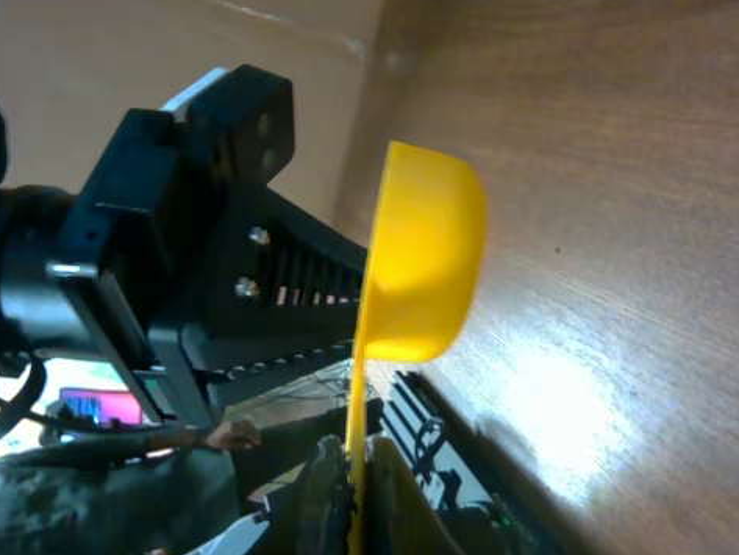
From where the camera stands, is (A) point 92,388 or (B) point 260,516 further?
(A) point 92,388

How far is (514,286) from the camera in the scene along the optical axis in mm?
390

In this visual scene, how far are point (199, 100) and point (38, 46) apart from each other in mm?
625

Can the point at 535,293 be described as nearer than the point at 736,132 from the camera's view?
No

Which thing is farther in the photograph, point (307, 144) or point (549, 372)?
point (307, 144)

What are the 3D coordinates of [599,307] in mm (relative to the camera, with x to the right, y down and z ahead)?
(143, 18, 316)

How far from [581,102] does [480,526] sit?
0.946 ft

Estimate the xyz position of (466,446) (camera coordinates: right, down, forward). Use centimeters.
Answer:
(7.6, 13.3, 40.0)

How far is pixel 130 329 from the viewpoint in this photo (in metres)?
0.140

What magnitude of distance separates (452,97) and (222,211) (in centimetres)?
41.0

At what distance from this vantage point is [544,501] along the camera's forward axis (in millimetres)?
335

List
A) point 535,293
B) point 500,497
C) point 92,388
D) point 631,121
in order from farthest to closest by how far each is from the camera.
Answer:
point 92,388, point 535,293, point 500,497, point 631,121

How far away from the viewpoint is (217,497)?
0.949 meters

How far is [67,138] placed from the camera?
66.3 cm

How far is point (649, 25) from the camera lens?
0.307 m

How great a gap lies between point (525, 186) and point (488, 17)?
0.619ft

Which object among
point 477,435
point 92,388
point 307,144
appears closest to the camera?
point 477,435

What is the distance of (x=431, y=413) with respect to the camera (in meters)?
0.439

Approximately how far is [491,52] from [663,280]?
278 millimetres

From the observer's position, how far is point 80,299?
0.123 metres

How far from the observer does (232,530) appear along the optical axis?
0.275 meters

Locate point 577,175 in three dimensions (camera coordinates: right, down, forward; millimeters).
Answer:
(141, -69, 346)

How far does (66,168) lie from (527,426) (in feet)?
2.160
